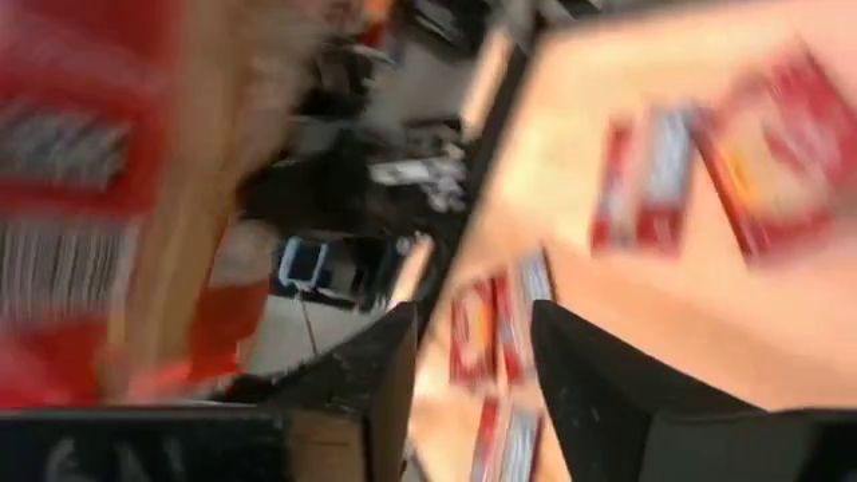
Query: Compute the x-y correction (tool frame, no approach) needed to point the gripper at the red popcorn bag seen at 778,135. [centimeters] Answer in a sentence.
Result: I'd say 27.4 cm right and 1.6 cm up.
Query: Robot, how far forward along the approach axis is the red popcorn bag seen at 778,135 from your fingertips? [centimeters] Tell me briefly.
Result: The red popcorn bag seen at 778,135: 26.6 cm.
